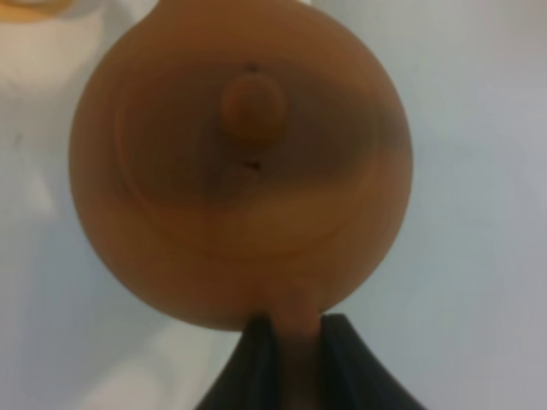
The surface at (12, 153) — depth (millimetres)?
About 195 millimetres.
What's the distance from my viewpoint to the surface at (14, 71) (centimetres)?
About 19.1 centimetres.
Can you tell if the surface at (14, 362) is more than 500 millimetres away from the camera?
No.
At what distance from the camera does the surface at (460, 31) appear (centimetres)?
About 27.6 centimetres.
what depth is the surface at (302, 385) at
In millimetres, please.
About 105 millimetres.
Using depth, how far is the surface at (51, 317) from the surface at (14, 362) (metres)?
About 0.022 metres.
